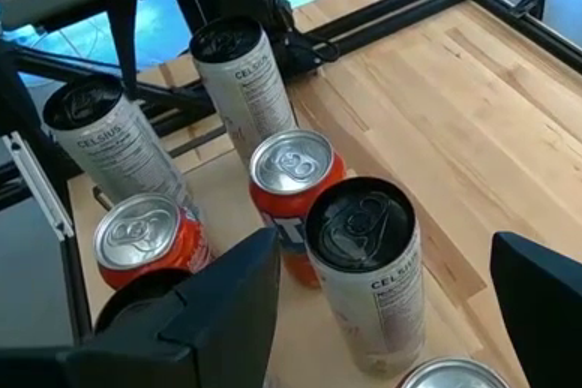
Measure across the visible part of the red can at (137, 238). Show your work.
True span ≈ 6.2 cm
Endpoints: (95, 248), (201, 225)
Apparent span = √((201 − 95)² + (248 − 225)²) = 108 px
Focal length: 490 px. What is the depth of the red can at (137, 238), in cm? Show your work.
Distance from the camera = focal length × true span ÷ apparent span = 490 × 6.2 ÷ 108 = 28.1 cm
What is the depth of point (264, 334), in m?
0.091
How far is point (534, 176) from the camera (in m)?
0.607
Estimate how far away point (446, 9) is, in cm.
86.2
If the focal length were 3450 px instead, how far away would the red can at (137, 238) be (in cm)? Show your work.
Distance from the camera = focal length × true span ÷ apparent span = 3450 × 6.2 ÷ 108 = 198.1 cm
